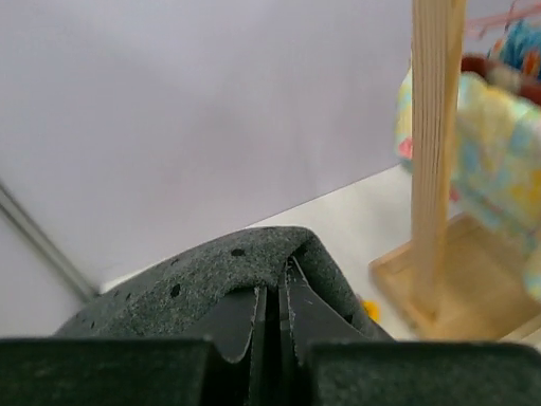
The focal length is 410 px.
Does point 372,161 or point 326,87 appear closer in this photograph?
point 326,87

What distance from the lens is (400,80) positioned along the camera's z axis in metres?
0.84

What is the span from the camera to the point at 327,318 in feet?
0.28

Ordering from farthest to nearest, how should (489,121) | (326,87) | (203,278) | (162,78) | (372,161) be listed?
(372,161), (326,87), (162,78), (489,121), (203,278)

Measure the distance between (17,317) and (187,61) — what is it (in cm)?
49.7

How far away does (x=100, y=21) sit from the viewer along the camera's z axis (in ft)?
2.05

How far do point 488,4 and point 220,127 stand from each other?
1.907 feet

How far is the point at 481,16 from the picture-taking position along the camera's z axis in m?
0.80

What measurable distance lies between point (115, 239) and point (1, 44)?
407 mm

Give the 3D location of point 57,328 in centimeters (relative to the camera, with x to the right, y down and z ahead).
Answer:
(-38.8, 22.9, 76.0)

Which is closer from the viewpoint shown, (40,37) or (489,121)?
(489,121)

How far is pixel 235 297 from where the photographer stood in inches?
3.89

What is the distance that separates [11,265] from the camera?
0.70 metres

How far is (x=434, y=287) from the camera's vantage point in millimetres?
547

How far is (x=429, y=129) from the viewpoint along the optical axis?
39.4 centimetres

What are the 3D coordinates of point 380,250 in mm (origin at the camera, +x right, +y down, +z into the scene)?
(209, 89, 775)

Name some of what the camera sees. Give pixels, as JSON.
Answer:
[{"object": "skirt", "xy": [183, 288]}]

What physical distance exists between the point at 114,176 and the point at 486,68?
0.64m
